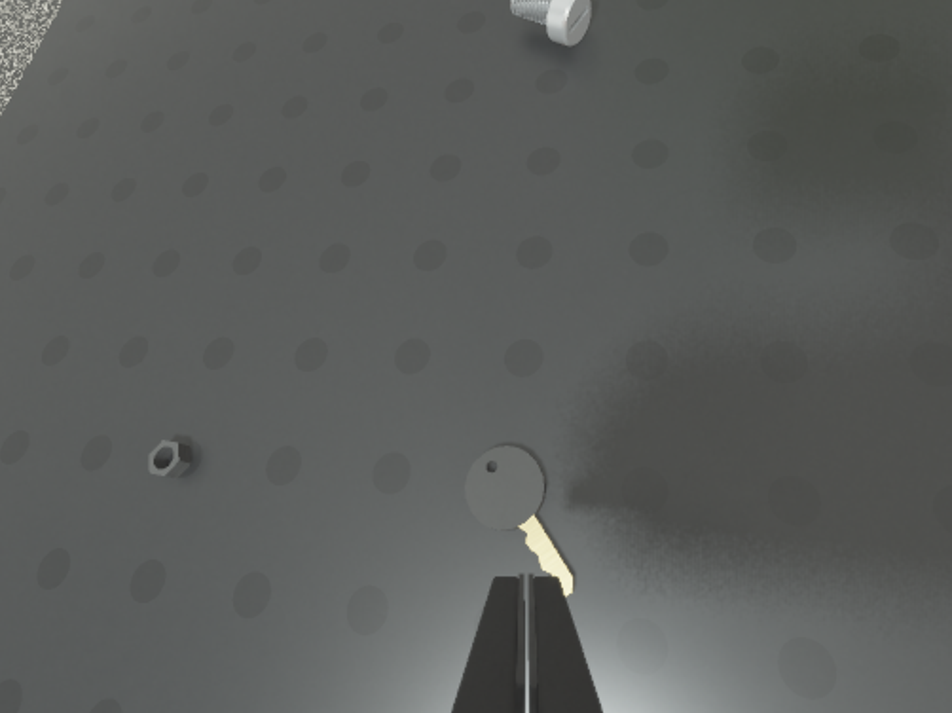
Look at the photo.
### What's the move from fingertips to the bolt, per gripper axis?
0.014 m to the right, 0.195 m up, 0.121 m forward.

### please estimate depth for the nut
0.234 m.

### Based on the hand-eye camera, up or down to aim at point (219, 69)?
Up.

### What's the forward offset of the key from the fingertips along the tool axis?
0.056 m.

### Test item: indicate whether the nut is located left or right of the gripper.
Left.

### With 0.098 m more along my pointing direction, would I still be short of point (219, 69)? (yes/no)
Yes.

### Tell me the sideways offset of the key relative to the end effector.
0.004 m to the left.

